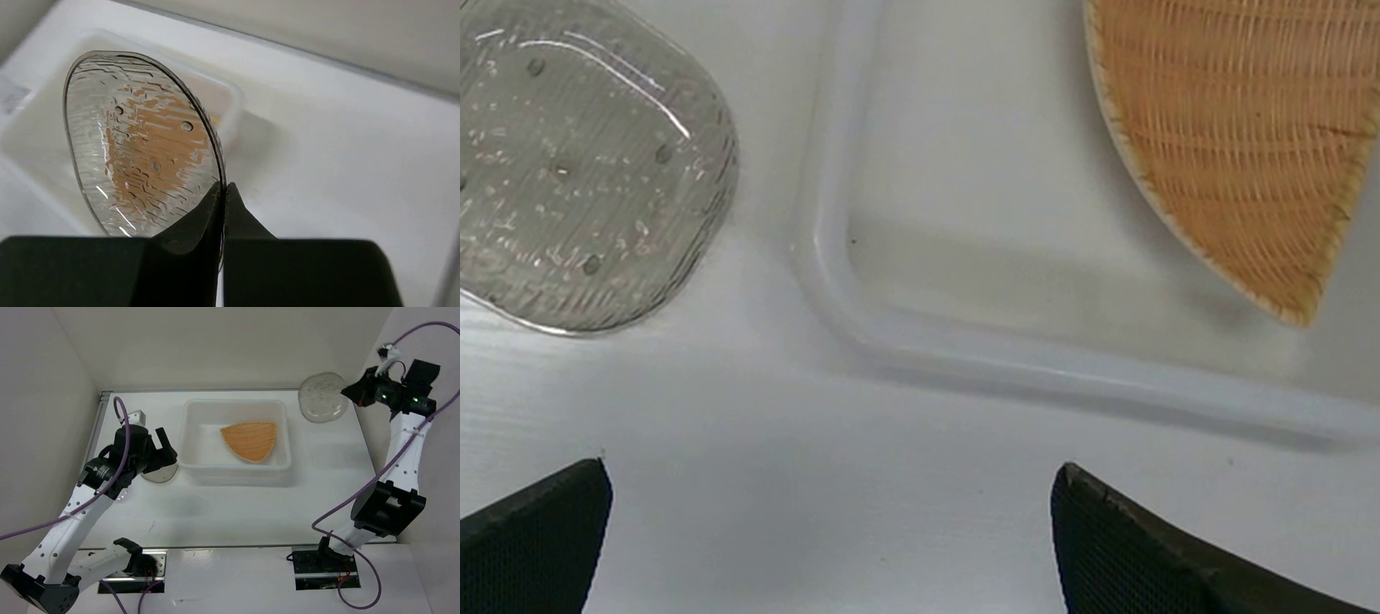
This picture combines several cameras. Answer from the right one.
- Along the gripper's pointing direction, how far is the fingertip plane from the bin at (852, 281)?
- 11.5 cm.
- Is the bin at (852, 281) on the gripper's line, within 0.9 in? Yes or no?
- No.
